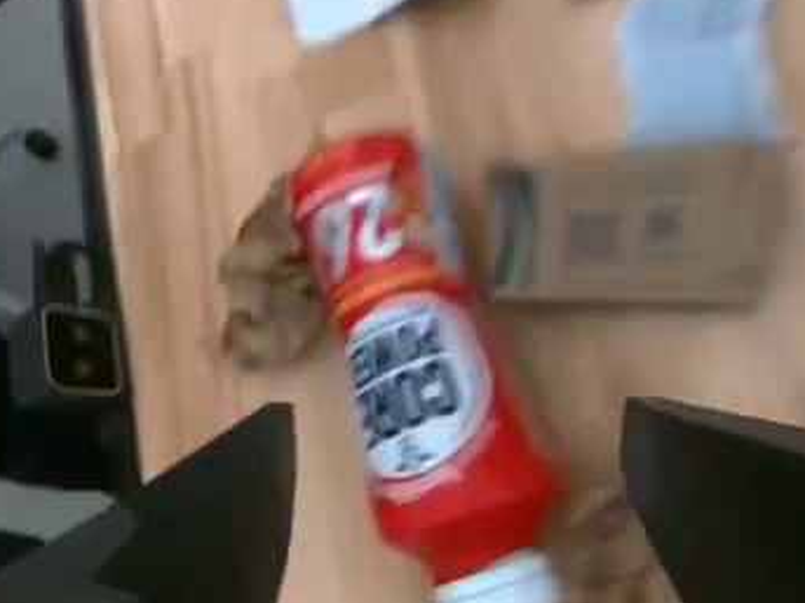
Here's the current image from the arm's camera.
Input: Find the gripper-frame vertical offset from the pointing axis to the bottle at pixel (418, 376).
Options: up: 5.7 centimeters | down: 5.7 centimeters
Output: down: 5.7 centimeters
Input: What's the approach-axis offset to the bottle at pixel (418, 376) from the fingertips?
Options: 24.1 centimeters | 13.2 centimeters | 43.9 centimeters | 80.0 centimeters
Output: 13.2 centimeters
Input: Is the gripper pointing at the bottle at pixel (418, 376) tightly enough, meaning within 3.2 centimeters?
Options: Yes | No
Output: No
